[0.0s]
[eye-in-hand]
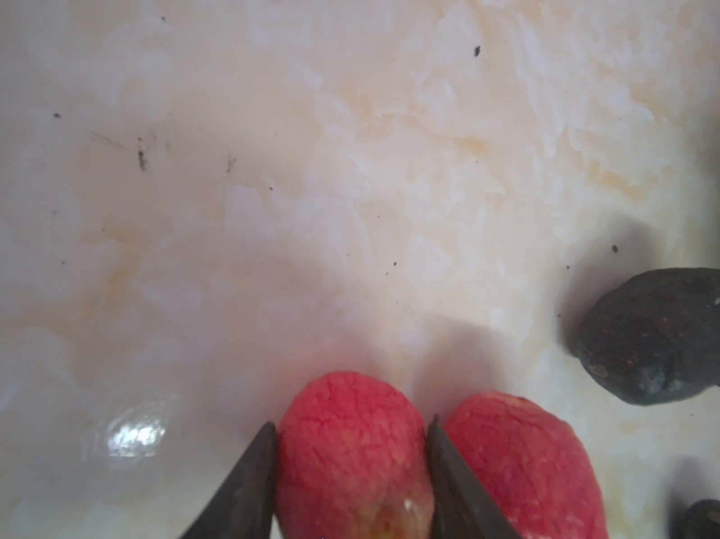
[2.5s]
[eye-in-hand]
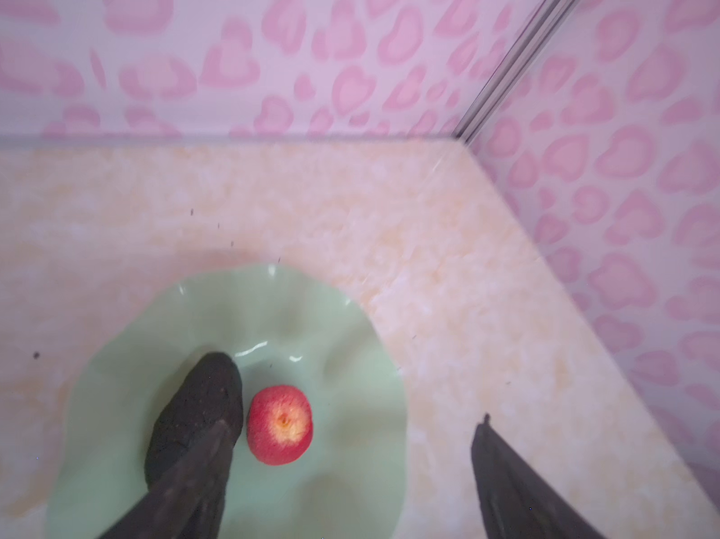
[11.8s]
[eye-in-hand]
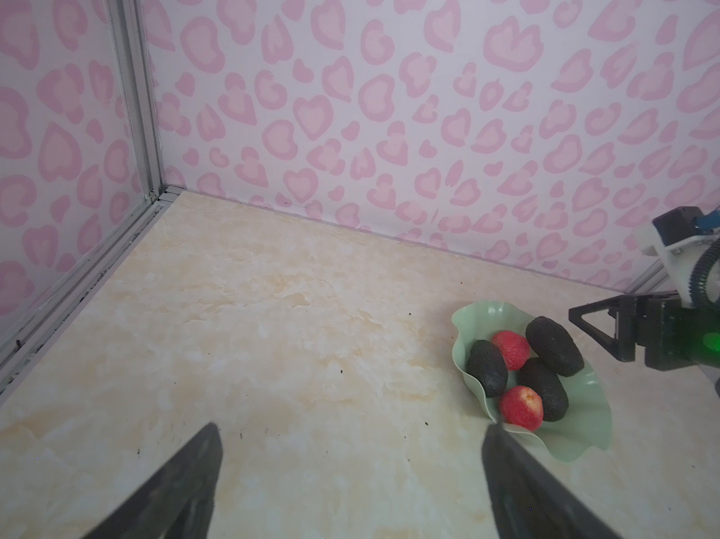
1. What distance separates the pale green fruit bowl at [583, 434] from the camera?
about 39.9 centimetres
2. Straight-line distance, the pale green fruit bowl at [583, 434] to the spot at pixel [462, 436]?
about 15.5 centimetres
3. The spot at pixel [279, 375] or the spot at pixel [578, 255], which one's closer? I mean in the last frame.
the spot at pixel [279, 375]
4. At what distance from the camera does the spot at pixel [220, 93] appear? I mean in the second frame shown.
about 37.0 centimetres
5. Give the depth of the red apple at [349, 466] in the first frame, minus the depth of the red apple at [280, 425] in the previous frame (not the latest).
-14.0 centimetres
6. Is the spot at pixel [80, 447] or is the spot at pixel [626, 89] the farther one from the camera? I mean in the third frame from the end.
the spot at pixel [626, 89]
